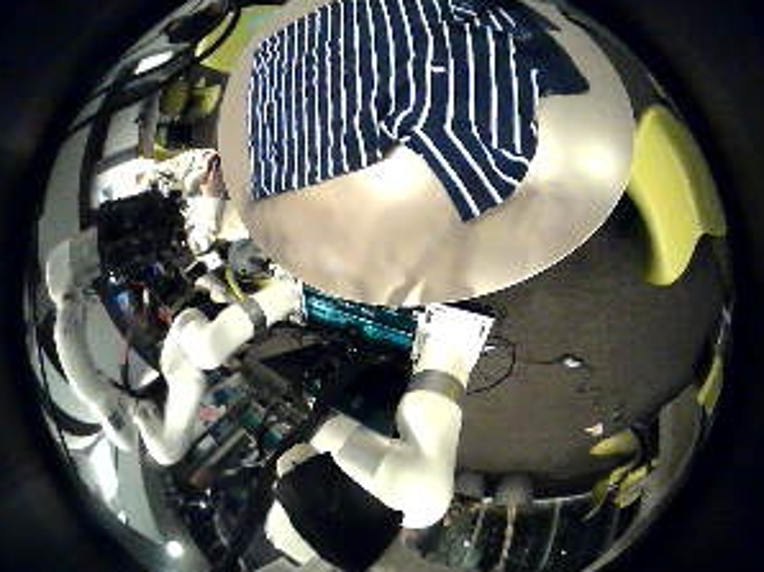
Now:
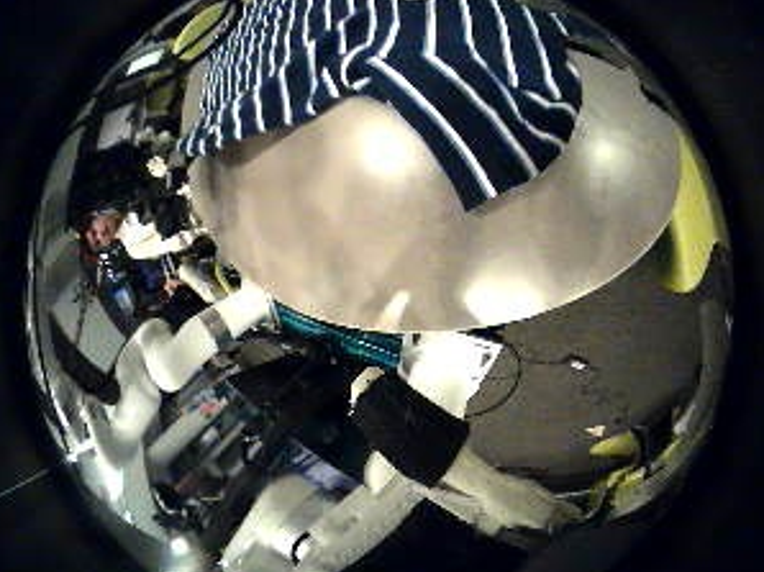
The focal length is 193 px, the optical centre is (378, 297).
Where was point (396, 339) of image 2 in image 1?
[412, 321]
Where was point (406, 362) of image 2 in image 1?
[420, 339]
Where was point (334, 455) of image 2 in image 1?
[361, 415]
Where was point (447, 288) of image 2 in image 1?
[453, 271]
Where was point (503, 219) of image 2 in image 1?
[486, 227]
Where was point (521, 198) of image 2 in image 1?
[497, 214]
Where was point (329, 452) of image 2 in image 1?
[357, 413]
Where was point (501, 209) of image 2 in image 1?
[484, 220]
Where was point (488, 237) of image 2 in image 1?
[477, 237]
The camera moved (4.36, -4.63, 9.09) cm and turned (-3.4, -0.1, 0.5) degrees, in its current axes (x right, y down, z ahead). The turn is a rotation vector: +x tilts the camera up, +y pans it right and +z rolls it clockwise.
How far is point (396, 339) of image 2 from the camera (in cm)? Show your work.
Match in image 1: (412, 321)
Lens distortion: small
Without the rotation = (412, 321) rotated by (3.4, 0.1, -0.5) degrees = (412, 309)
Disparity in y = 309 - 339 = -30 px
Pixels from centre = 309 - 297 = 12 px
Depth = (focal length * move down - pixels from centre * move ahead) / disparity = (193 * (-4.63) - 12 * 9.09) / (-30) = (-893.59 - 109.08) / (-30) = -1002.67 / (-30) = 33.4 cm
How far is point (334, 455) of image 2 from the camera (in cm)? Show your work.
Match in image 1: (361, 415)
Lens distortion: too large to triangulate
Depth by eye ≈ 25.3 cm
